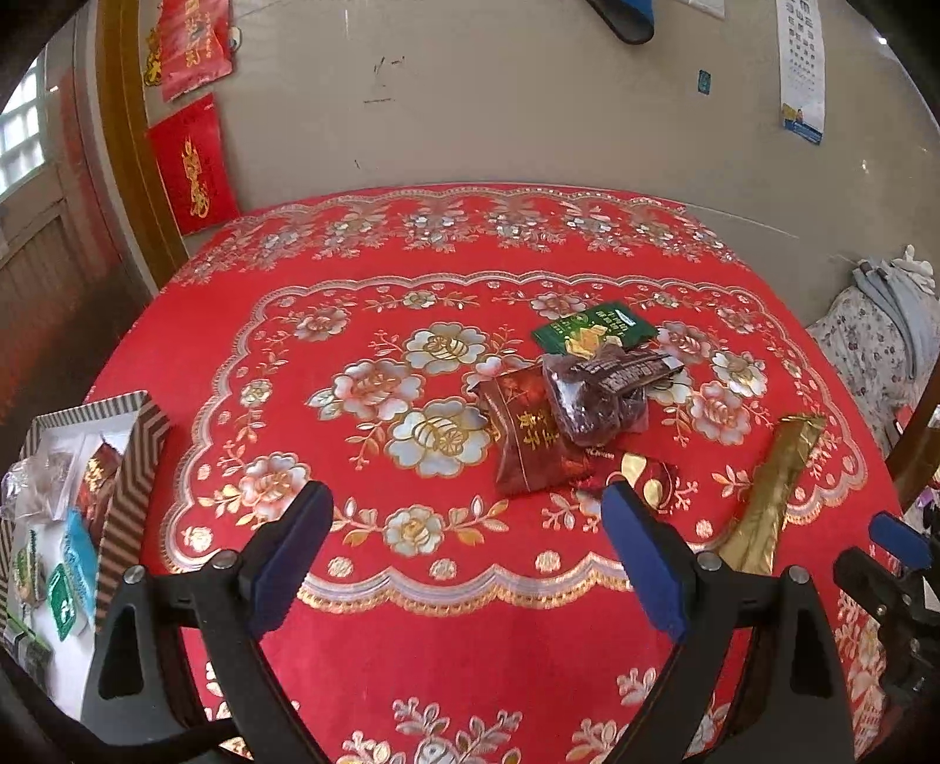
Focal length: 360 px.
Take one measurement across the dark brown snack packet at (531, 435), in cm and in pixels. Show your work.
Physical size ≈ 6.9 cm
Edges: (514, 371), (546, 488)
Size in pixels = √((546 − 514)² + (488 − 371)²) = 121 px
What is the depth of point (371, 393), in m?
0.232
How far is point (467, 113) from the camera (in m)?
0.446
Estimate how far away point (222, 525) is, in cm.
16.5
